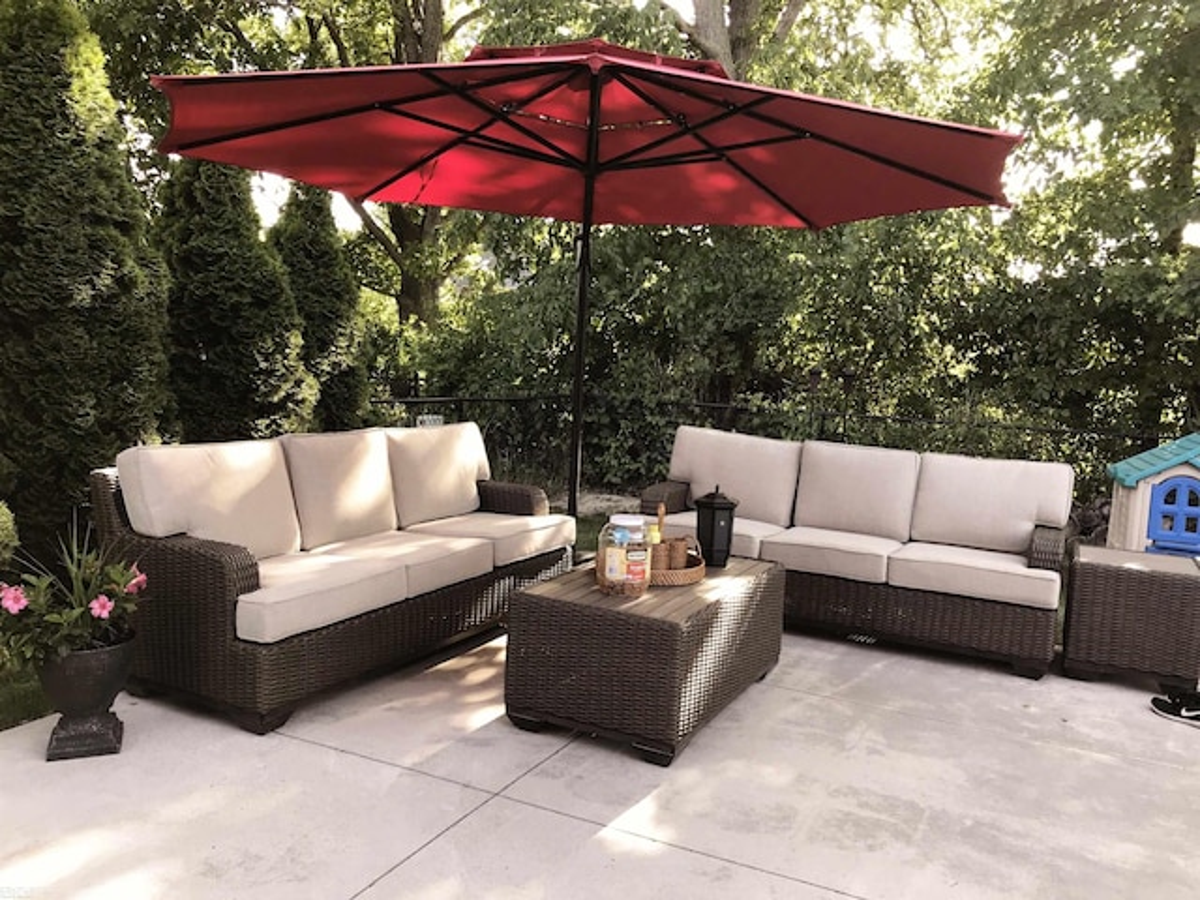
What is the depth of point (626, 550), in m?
3.273
